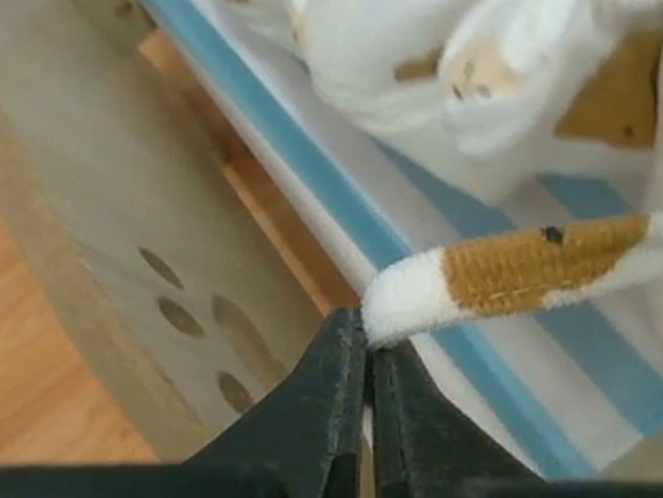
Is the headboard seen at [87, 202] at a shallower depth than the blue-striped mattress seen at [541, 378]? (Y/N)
Y.
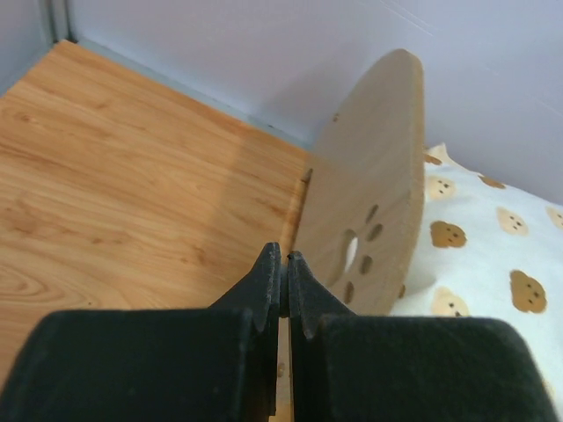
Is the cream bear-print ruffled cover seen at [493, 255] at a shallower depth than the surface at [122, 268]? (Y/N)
Y.
